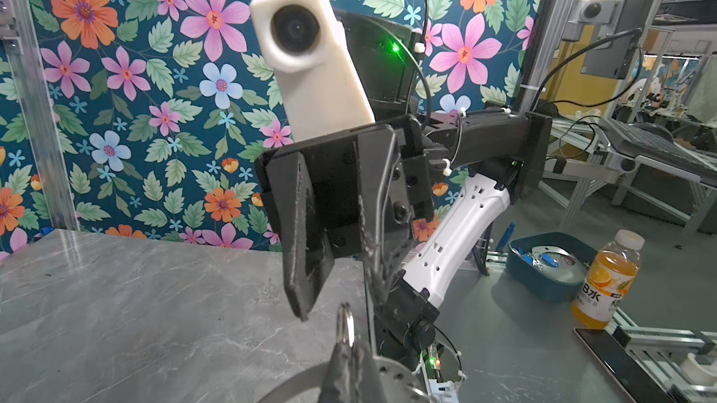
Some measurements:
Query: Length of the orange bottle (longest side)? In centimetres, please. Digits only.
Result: 19.7
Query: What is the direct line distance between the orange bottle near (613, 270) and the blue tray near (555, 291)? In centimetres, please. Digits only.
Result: 12.1
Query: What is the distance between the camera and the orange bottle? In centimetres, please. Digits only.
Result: 58.7
